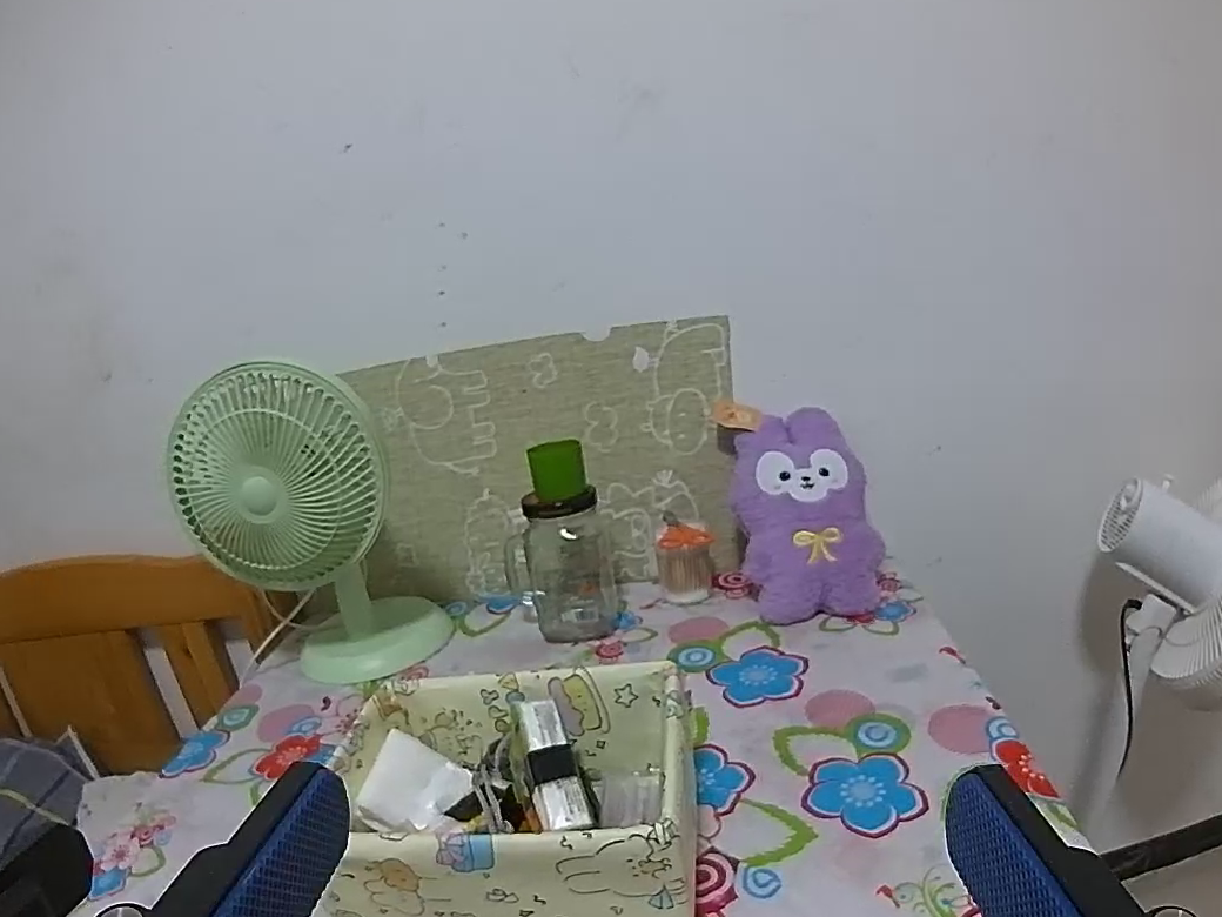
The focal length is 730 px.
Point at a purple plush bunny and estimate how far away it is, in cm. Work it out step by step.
Position in the image: (798, 493)
Edge pixels: (744, 526), (864, 506)
Span in the image = sqrt((864 - 744)**2 + (526 - 506)**2) = 122 px
Actual span ~ 11.9 cm
Distance = focal length * actual span / span in the image = 730 * 11.9 / 122 = 71.2 cm
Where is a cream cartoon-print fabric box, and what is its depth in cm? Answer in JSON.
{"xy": [595, 896], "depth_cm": 30.9}
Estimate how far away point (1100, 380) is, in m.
0.72
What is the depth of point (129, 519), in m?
0.80
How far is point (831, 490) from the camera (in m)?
0.67
